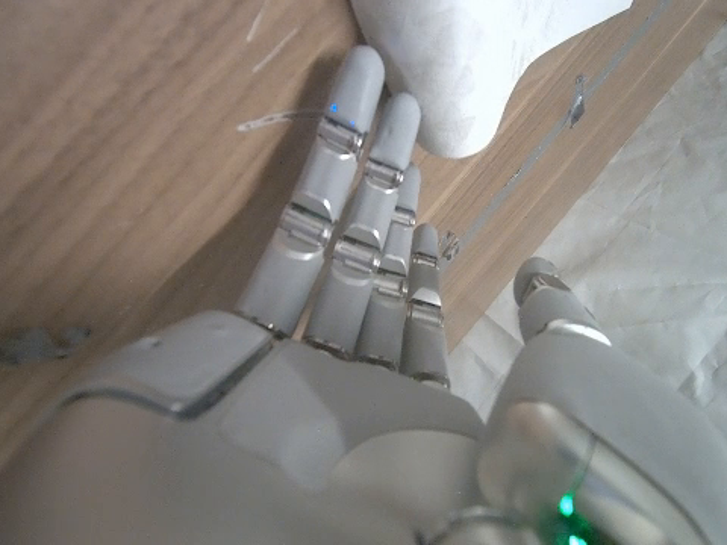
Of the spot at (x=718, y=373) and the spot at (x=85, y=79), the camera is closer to the spot at (x=85, y=79).
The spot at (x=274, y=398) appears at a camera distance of 0.064 metres.
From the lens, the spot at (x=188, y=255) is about 0.127 metres away.
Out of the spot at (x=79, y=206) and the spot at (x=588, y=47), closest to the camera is the spot at (x=79, y=206).
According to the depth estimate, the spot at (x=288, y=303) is 0.092 metres from the camera.
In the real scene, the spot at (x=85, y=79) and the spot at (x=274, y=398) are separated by 0.080 metres, point to point.
